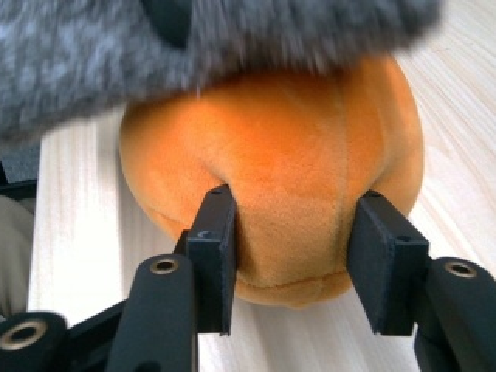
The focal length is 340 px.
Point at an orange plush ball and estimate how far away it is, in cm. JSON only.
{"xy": [279, 179], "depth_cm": 8.2}
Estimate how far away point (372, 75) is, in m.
0.097
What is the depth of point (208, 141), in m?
0.091
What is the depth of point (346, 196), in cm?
8.5
